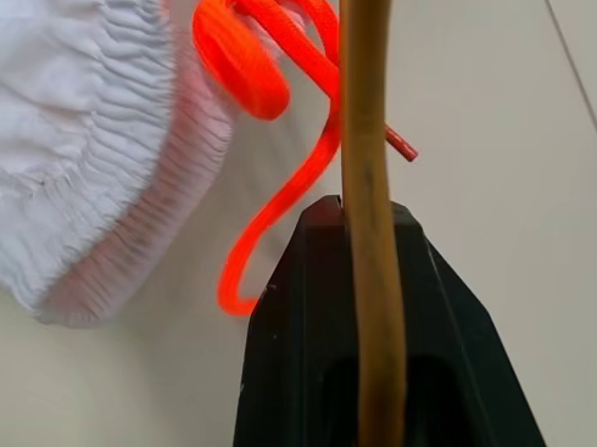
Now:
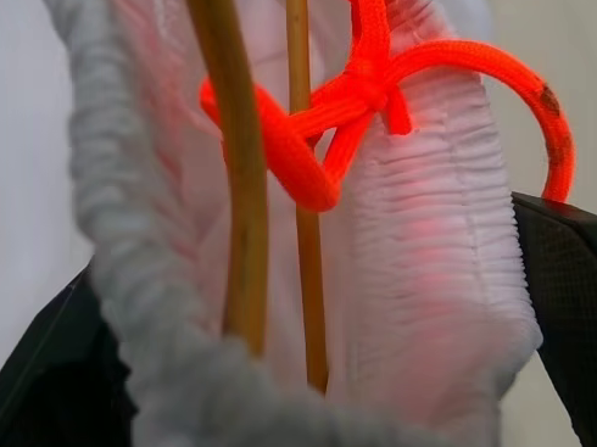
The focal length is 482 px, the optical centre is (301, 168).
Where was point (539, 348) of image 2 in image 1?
on the gripper
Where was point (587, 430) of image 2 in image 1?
on the gripper
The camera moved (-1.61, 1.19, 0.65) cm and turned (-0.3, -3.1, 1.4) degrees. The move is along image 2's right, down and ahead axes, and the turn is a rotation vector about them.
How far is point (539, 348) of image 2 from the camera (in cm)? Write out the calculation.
Same point in image 1: it moves with the camera, so can't triangulate
Depth by eye ≈ 7.7 cm
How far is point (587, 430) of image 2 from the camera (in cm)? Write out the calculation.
Same point in image 1: it moves with the camera, so can't triangulate
Depth by eye ≈ 6.6 cm
